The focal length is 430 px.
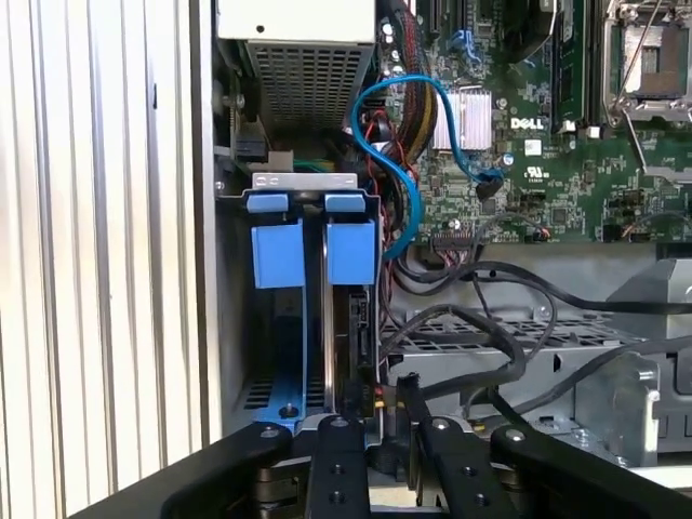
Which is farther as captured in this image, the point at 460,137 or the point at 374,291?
the point at 460,137

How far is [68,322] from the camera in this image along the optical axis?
0.32 metres

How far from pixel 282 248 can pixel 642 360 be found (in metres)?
0.18

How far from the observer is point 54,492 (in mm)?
323

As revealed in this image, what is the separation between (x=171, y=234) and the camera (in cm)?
32.4

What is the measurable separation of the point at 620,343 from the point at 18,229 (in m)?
0.42

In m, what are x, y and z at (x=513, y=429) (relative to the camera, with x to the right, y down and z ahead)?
(0.042, 0.042, 0.107)

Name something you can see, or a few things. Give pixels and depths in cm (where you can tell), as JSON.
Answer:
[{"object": "blue cable", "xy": [358, 109]}, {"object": "disk", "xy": [351, 254], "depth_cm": 18.3}]

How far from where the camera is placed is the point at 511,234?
33.0 centimetres

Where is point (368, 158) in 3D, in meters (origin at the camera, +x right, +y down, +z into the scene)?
(0.013, -0.062, 0.249)

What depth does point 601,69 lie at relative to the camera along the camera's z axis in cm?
32.3

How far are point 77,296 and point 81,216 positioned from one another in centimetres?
6.0

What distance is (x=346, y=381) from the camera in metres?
0.19

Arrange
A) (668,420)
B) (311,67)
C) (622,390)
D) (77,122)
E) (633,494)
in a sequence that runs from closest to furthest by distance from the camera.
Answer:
(633,494) → (311,67) → (622,390) → (668,420) → (77,122)

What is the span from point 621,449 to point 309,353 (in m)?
0.17

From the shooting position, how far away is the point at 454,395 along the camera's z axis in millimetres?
246

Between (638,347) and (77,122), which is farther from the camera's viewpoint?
(77,122)

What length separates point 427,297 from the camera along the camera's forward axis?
33.6 centimetres
